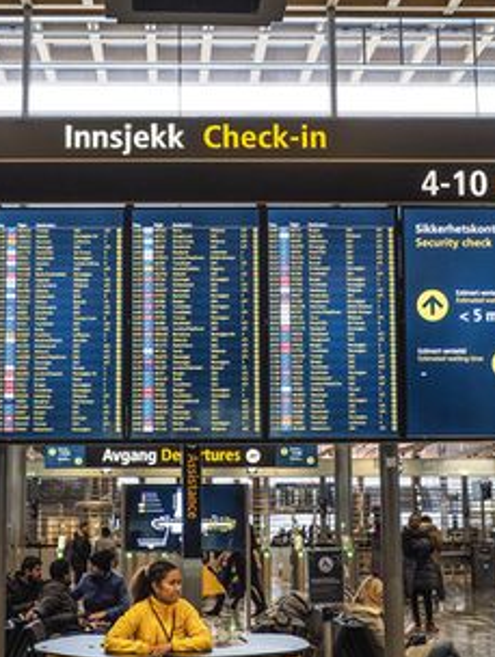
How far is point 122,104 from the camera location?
64.6ft

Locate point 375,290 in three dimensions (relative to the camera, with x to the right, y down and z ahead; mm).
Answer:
(819, -245, 7940)

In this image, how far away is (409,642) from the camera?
10.0 m

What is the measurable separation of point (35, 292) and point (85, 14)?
1095cm

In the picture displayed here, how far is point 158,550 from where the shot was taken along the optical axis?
68.0ft

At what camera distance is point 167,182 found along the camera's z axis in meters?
7.99

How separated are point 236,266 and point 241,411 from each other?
939 mm

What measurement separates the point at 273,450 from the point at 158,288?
1394 cm

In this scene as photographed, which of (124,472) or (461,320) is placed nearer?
(461,320)

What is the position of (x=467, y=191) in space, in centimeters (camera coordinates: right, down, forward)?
(144, -90, 807)

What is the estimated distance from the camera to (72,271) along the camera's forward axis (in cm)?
785

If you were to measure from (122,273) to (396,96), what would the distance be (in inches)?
502

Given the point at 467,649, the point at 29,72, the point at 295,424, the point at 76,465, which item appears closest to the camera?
the point at 295,424

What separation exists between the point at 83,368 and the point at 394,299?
203 cm

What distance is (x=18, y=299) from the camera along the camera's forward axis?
7.82m

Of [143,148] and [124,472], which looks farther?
[124,472]

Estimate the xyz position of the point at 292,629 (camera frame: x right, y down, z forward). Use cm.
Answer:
(42, 279, 1154)

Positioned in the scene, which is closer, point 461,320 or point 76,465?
point 461,320

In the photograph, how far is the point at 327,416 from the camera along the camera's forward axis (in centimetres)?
774

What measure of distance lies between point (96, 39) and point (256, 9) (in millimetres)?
13611

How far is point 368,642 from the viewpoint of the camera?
9.84m

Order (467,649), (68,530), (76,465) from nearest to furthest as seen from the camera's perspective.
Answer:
1. (467,649)
2. (76,465)
3. (68,530)

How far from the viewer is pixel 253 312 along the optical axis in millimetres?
7824
